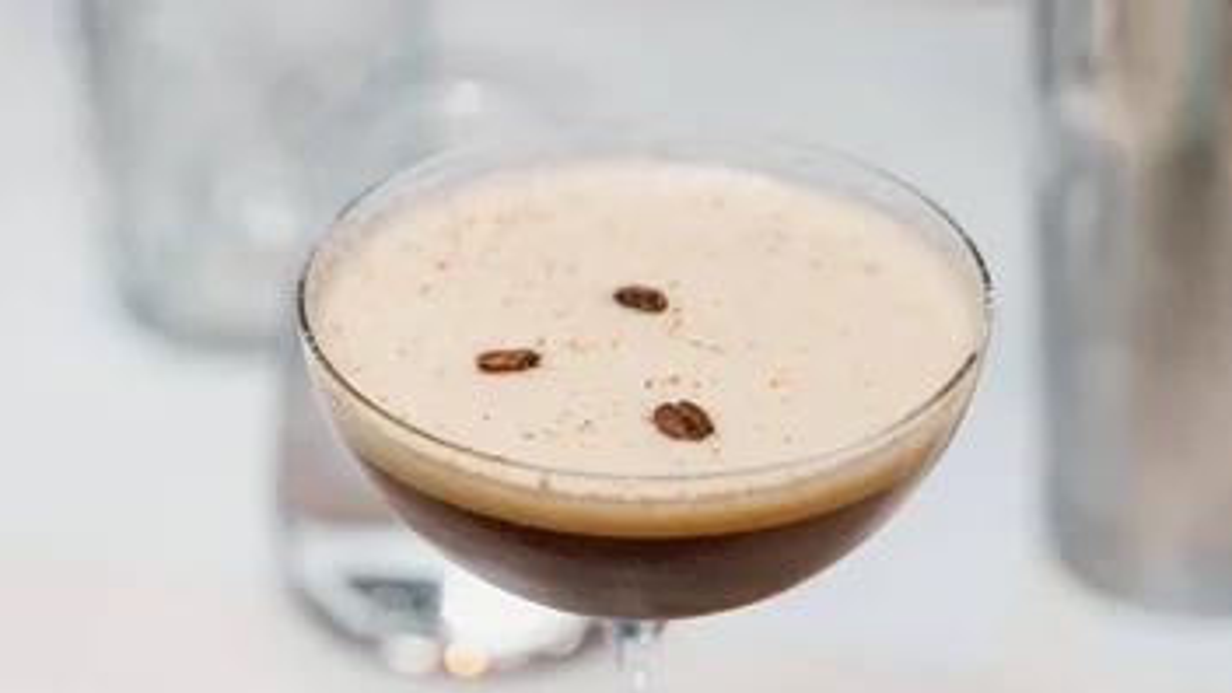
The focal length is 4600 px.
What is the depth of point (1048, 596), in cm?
83.8
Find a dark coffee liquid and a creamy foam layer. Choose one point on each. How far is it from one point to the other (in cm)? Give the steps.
Dark coffee liquid: at (645, 561), depth ≈ 67.1 cm
Creamy foam layer: at (593, 393), depth ≈ 68.9 cm
Difference in the image plane ≈ 2.7 cm
Depth difference = 68.9 - 67.1 = 1.8 cm
Distance = sqrt(difference in the image plane^2 + depth difference^2) = sqrt(2.7^2 + 1.8^2) = 3.2 cm
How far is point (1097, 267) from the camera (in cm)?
79.8
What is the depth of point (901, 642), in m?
0.830
